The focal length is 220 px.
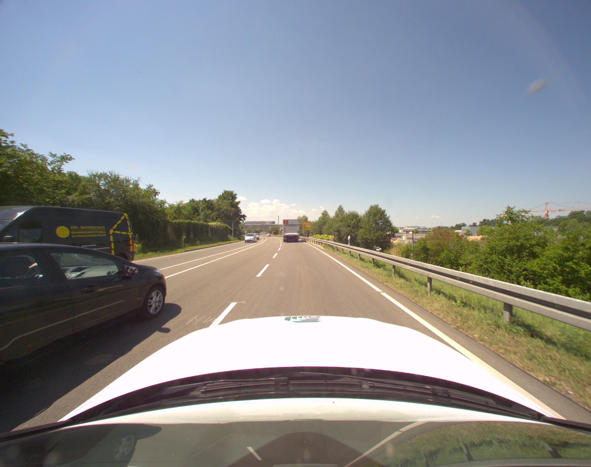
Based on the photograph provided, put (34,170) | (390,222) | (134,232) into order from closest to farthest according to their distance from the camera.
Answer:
(134,232), (34,170), (390,222)

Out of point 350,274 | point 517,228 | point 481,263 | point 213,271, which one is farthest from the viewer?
point 481,263

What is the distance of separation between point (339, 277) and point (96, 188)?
2186 cm

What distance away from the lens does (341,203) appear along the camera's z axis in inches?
2417

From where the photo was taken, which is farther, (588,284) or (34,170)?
(34,170)

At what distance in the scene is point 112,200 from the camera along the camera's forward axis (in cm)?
1722

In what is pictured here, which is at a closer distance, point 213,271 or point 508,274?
point 213,271

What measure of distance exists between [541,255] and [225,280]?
54.9 ft

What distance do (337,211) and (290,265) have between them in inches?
2075

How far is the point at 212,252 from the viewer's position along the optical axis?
18483 millimetres

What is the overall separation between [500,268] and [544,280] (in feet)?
8.11

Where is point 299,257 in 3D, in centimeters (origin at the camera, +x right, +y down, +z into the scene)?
(2, 152, 1326)

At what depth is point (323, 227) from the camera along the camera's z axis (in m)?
62.0

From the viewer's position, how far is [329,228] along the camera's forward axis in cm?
5791

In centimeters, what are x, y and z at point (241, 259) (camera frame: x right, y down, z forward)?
(-346, 158, 1310)

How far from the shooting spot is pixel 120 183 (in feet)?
63.7

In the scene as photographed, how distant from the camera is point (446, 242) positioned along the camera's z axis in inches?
855

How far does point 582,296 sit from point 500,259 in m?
4.10

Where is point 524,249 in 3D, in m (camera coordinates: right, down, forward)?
(13.86, 1.04, 13.64)

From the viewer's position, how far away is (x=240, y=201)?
55739 mm

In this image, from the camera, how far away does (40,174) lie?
11.8 metres

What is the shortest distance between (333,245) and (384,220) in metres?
21.7

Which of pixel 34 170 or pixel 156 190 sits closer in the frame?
pixel 34 170
